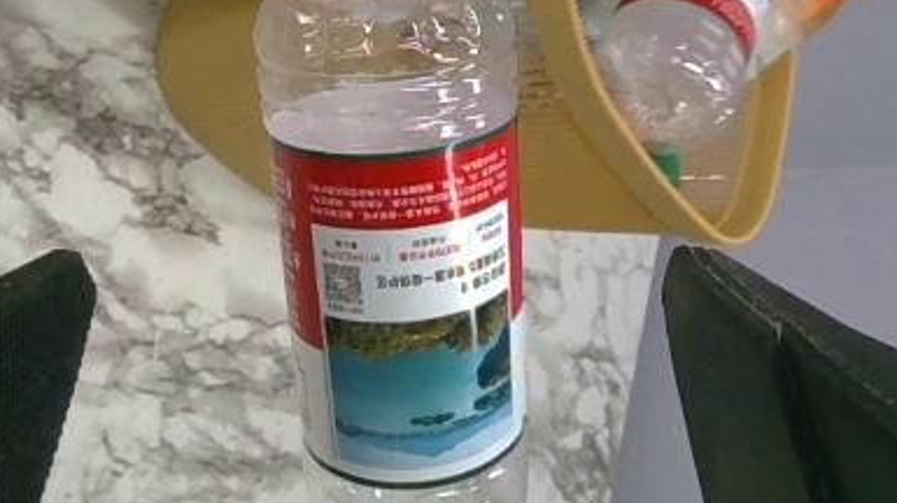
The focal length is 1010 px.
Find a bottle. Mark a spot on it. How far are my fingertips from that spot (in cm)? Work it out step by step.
Where the fingertips would meet: pixel (374, 267), depth ≈ 14.9 cm
Bottle: pixel (383, 36), depth ≈ 23.1 cm
Forward = object depth − fingertip depth = 23.1 − 14.9 = 8.2 cm
Right of the fingertips ≈ -0.2 cm
Down from the fingertips ≈ -4.2 cm
Distance = √(forward² + right² + down²) = √(8.2² + (-0.2)² + (-4.2)²) = 9.2 cm
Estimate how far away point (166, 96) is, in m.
0.61
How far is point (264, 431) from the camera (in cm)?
65.4
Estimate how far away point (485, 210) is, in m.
0.24
